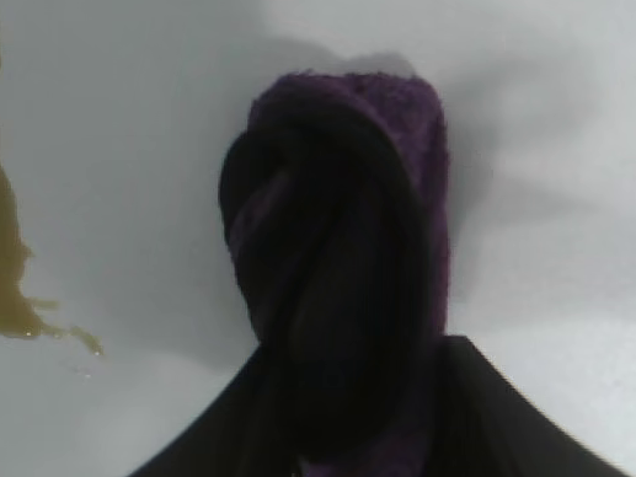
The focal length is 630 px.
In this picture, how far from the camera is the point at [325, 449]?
11.8 centimetres

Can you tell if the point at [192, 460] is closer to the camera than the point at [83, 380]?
yes

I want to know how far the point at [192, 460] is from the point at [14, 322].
10.6 centimetres

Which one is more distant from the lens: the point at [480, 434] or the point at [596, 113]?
the point at [596, 113]

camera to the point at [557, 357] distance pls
14.1 centimetres

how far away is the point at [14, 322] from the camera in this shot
16.7 centimetres

